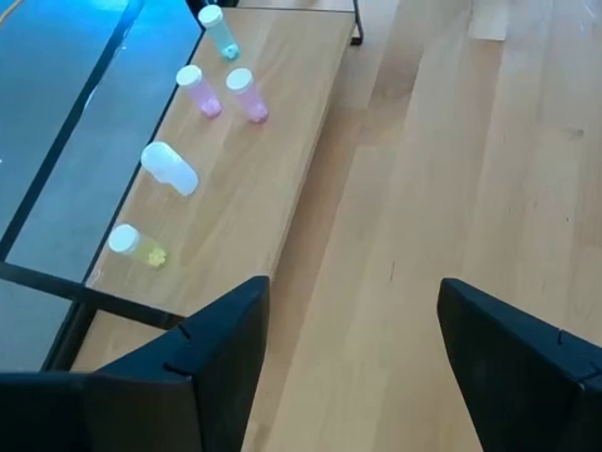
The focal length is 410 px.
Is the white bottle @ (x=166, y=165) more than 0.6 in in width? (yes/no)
yes
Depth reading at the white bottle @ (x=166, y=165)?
16 in.
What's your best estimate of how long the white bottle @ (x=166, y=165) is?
Approximately 3 in.
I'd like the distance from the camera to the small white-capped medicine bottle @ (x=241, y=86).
That's 16 in.
